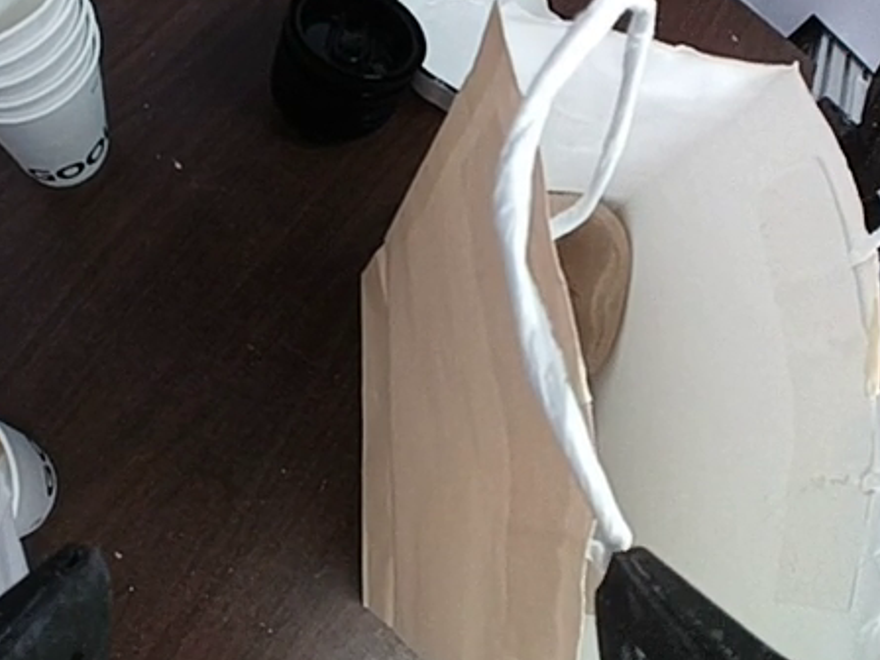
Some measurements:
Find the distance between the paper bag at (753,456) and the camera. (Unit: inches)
8.3 inches.
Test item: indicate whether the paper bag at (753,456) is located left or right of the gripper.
Right.
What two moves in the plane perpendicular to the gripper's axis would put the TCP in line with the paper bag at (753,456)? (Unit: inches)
Right: 6.0 inches; down: 2.9 inches.
